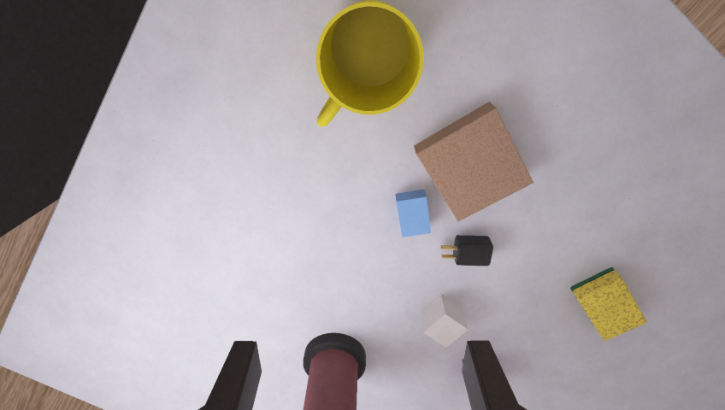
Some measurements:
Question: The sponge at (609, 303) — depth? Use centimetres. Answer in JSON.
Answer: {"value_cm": 52.3}

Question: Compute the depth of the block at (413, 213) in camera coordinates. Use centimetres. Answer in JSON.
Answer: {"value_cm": 47.6}

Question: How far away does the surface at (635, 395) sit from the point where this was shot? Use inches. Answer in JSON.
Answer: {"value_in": 25.0}

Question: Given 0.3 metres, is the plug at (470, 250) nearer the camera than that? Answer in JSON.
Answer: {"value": false}

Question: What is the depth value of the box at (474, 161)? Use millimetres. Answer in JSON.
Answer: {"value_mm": 438}

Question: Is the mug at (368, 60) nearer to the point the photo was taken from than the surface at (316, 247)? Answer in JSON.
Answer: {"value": true}

